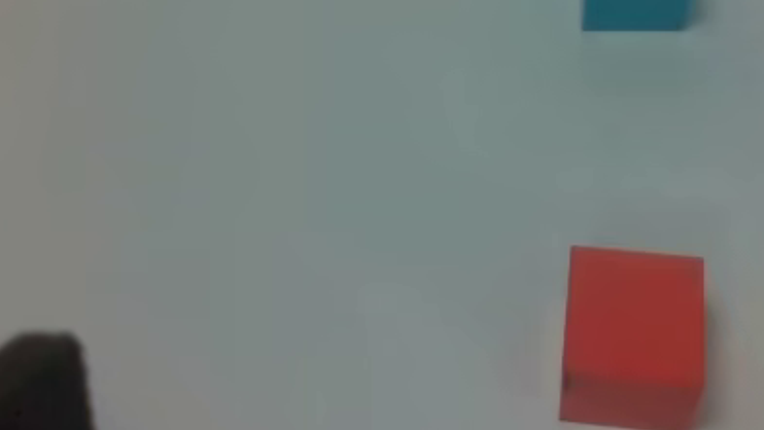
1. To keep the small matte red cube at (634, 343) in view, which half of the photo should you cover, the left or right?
left
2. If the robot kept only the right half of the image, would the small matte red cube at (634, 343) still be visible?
yes
